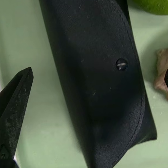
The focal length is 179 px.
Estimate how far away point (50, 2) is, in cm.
13.2
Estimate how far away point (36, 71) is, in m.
0.173
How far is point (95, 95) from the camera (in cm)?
14.1
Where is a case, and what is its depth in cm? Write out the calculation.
Location: (96, 47)
Opposite edges: (59, 78), (139, 59)
Apparent span = √((139 − 59)² + (78 − 59)²) = 82 px
True span ≈ 6.6 cm
Distance = focal length × true span ÷ apparent span = 179 × 6.6 ÷ 82 = 14.4 cm
